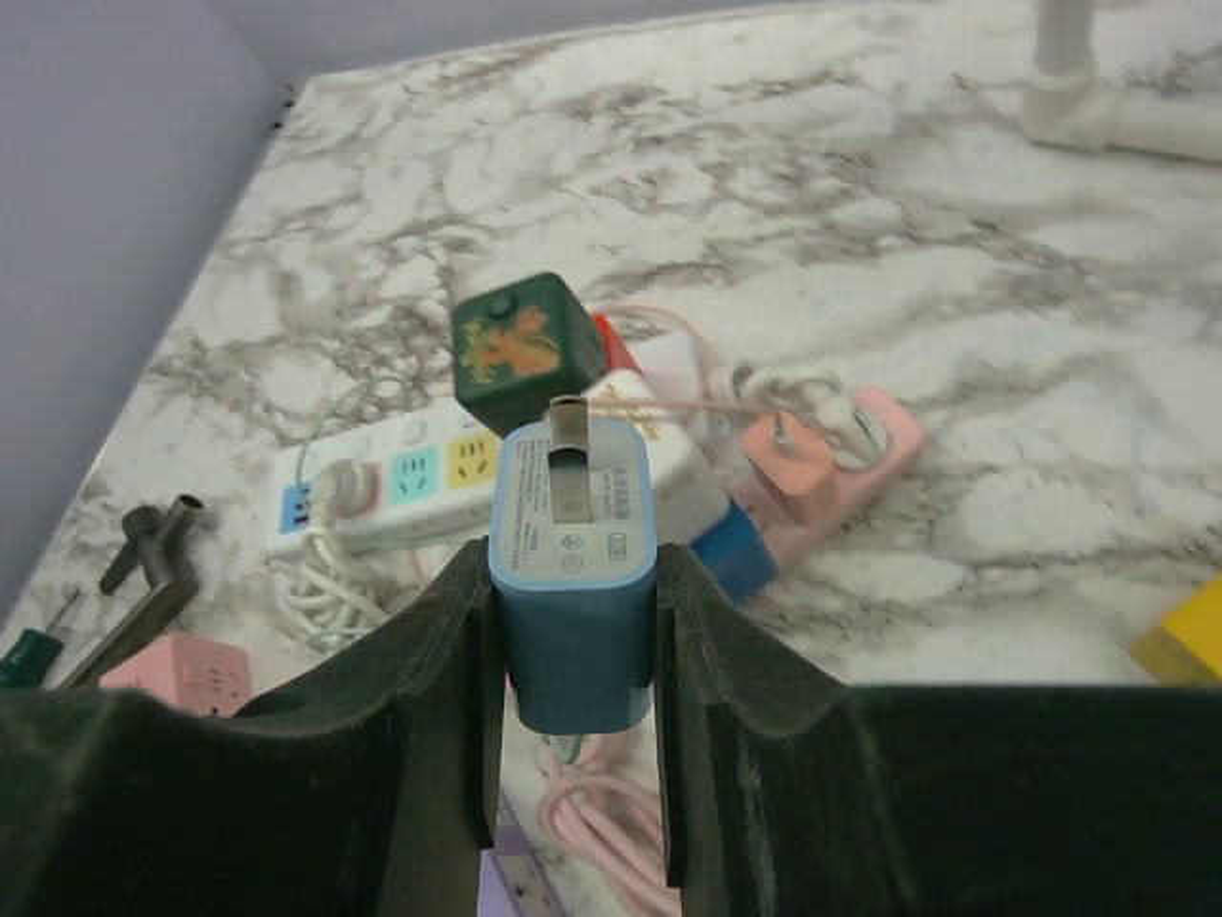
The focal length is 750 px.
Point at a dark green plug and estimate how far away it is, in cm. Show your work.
Position in the image: (527, 344)
Endpoints: (454, 384), (589, 316)
Size in pixels = √((589 − 454)² + (384 − 316)²) = 151 px
True size ≈ 6.7 cm
Distance = focal length × true size / size in pixels = 750 × 6.7 / 151 = 33.3 cm
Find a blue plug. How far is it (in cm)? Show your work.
Position in the image: (569, 543)
Endpoints: (489, 567), (653, 567)
Size in pixels = 653 − 489 = 164 px
True size ≈ 2.6 cm
Distance = focal length × true size / size in pixels = 750 × 2.6 / 164 = 11.9 cm
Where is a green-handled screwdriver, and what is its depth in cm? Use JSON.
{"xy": [35, 650], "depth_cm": 55.7}
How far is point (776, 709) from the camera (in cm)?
7.0
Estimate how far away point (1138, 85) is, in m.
0.429
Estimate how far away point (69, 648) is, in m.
0.570
